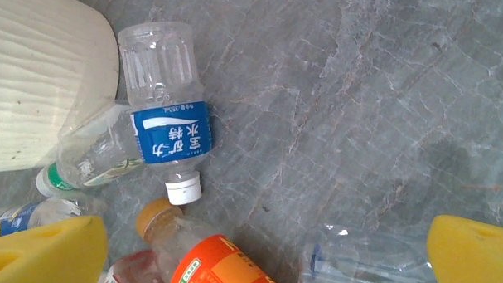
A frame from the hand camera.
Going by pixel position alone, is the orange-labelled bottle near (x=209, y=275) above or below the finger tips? Below.
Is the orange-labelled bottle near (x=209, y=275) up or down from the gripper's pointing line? Down.
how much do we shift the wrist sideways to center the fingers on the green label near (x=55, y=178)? Left by 23.0 cm.
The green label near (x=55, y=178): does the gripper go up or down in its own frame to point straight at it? Down.
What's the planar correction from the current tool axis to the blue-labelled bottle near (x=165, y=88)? Left by 8.4 cm, down by 3.1 cm.
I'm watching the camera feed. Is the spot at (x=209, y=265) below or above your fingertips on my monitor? Below.
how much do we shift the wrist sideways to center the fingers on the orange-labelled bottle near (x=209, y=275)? Left by 4.1 cm.
